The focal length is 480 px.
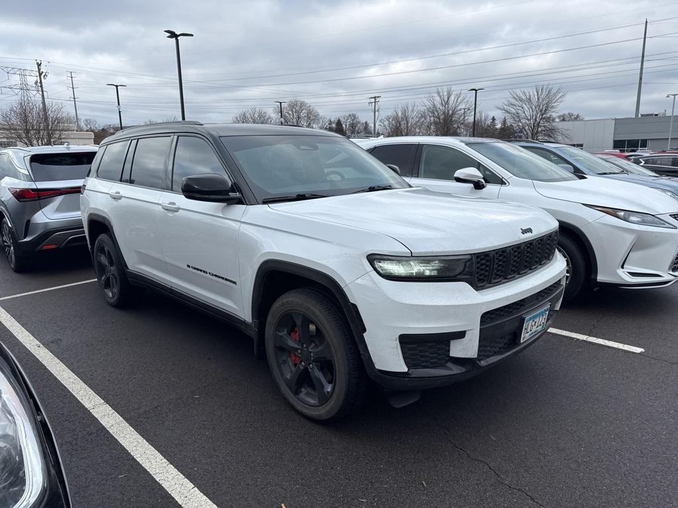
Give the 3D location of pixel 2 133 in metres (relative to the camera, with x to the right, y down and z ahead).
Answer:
(-19.76, -7.10, 28.44)

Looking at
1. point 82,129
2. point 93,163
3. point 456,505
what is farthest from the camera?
point 82,129

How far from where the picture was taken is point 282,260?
2.94 m

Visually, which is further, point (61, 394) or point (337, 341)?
point (61, 394)

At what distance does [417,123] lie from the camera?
6159 cm

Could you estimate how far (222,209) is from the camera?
3.41 metres

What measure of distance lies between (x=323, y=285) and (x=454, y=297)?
2.45ft

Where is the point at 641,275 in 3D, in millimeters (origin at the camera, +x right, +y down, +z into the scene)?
(2929, 209, 4688)

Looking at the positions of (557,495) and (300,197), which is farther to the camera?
(300,197)

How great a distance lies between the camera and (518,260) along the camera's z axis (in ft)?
9.59

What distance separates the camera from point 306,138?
411 centimetres

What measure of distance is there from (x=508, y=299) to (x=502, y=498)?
102 centimetres

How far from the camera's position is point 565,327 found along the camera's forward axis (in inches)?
181

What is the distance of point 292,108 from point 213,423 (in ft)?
227

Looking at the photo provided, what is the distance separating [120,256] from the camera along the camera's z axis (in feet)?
16.0

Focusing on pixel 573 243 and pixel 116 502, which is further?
pixel 573 243

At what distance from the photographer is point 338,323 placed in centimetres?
272

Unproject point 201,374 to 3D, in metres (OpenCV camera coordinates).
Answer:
(-1.07, 0.94, 3.76)

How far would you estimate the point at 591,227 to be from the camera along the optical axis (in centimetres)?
475

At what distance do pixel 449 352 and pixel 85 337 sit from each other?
355 cm

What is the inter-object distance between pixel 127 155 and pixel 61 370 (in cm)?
216

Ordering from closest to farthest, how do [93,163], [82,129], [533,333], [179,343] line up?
[533,333], [179,343], [93,163], [82,129]

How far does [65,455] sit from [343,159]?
9.35 ft
